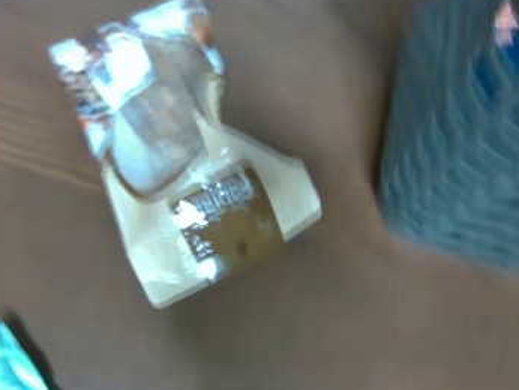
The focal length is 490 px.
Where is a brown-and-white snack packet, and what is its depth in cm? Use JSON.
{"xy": [212, 198], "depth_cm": 35.3}
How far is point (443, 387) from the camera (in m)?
0.371
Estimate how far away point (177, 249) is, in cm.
35.6
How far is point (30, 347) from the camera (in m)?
0.338
